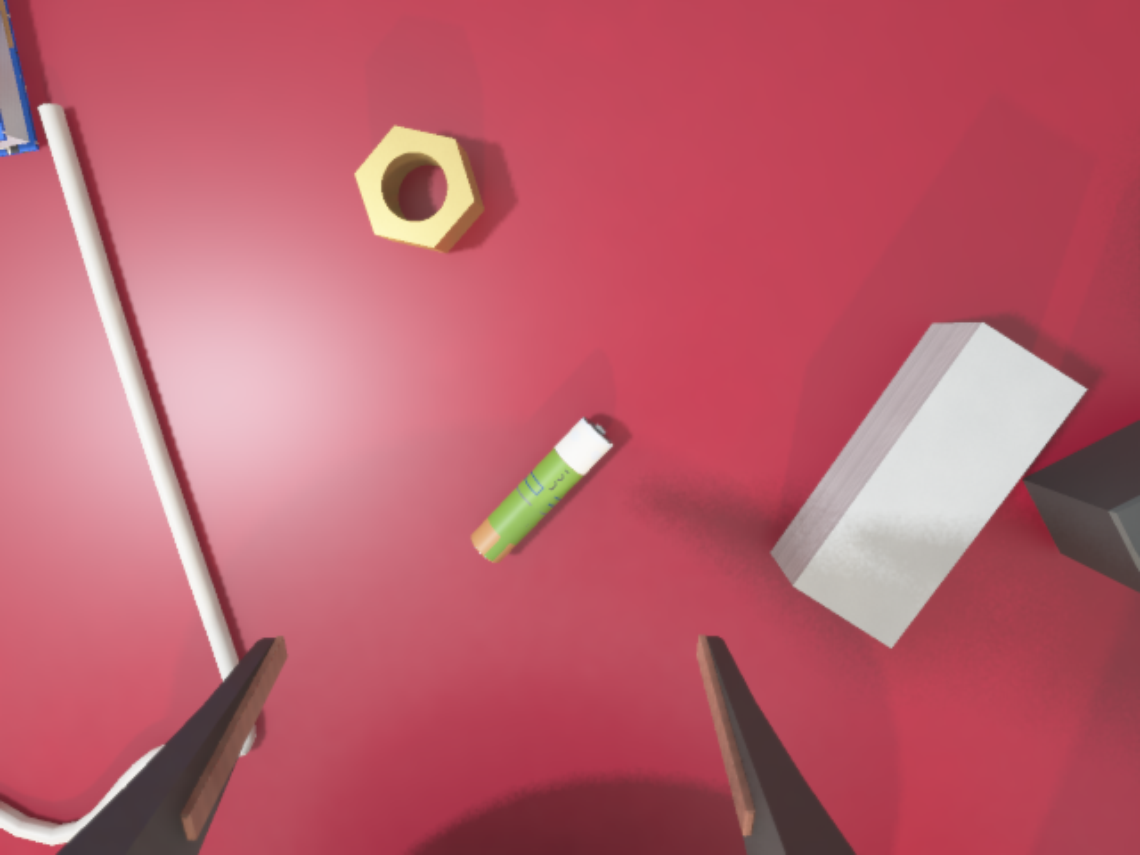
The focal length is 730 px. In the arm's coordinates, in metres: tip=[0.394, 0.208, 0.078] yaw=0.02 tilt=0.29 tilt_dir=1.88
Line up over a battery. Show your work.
Battery: pixel (542, 490)
Spot straight below the gripper: (547, 511)
Error right in the image ≈ 0.000 m
Error up in the image ≈ 0.008 m
Image right, in the arm's axes = (cos(yaw), sin(yaw)) = (cos(0.02), sin(0.02)) = (1.000, 0.020)
Image up, in the arm's axes = (-sin(yaw), cos(yaw)) = (-0.020, 1.000)
Move = error right * image right + error up * image up = 0.000 * (1.000, 0.020) + 0.008 * (-0.020, 1.000) = (0.000, 0.008) m
Target = tip + move = (0.394, 0.208) + (0.000, 0.008) = (0.394, 0.216) m
Length of the move = sqrt(0.000^2 + 0.008^2) = 0.008 m
Lined up before moving (within 0.02 m)? 0.008 < 0.02, so yes
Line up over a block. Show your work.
Block: pixel (923, 476)
Spot straight below the gripper: (547, 511)
Error right in the image ≈ 0.087 m
Error up in the image ≈ 0.016 m
Image right, in the arm's axes = (cos(yaw), sin(yaw)) = (cos(0.02), sin(0.02)) = (1.000, 0.020)
Image up, in the arm's axes = (-sin(yaw), cos(yaw)) = (-0.020, 1.000)
Move = error right * image right + error up * image up = 0.087 * (1.000, 0.020) + 0.016 * (-0.020, 1.000) = (0.087, 0.018) m
Target = tip + move = (0.394, 0.208) + (0.087, 0.018) = (0.481, 0.226) m
Length of the move = sqrt(0.087^2 + 0.018^2) = 0.089 m
Lined up before moving (within 0.02 m)? 0.089 >= 0.02, so no
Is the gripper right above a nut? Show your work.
Nut: pixel (394, 170)
Spot straight below the gripper: (547, 511)
Error right in the image ≈ -0.036 m
Error up in the image ≈ 0.087 m
Image right, in the arm's axes = (cos(yaw), sin(yaw)) = (cos(0.02), sin(0.02)) = (1.000, 0.020)
Image up, in the arm's axes = (-sin(yaw), cos(yaw)) = (-0.020, 1.000)
Move = error right * image right + error up * image up = -0.036 * (1.000, 0.020) + 0.087 * (-0.020, 1.000) = (-0.038, 0.086) m
Target = tip + move = (0.394, 0.208) + (-0.038, 0.086) = (0.356, 0.294) m
Length of the move = sqrt((-0.038)^2 + 0.086^2) = 0.094 m
Lined up (within 0.02 m)? 0.094 >= 0.02, so no
